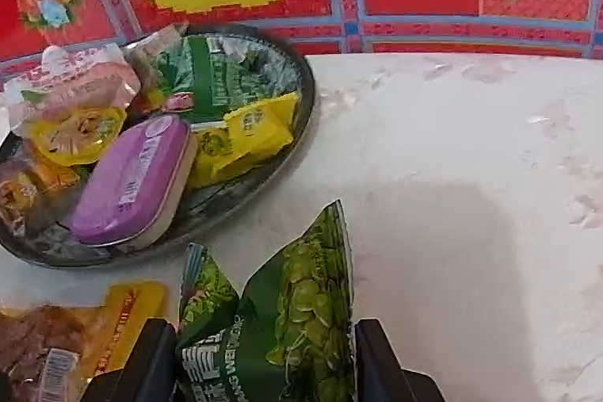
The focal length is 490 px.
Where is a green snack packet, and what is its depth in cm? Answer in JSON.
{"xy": [266, 355], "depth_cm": 10.2}
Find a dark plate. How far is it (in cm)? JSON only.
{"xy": [209, 205], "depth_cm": 18.8}
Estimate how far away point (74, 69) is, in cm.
24.7
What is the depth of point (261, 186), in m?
0.180
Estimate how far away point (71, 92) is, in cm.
22.5
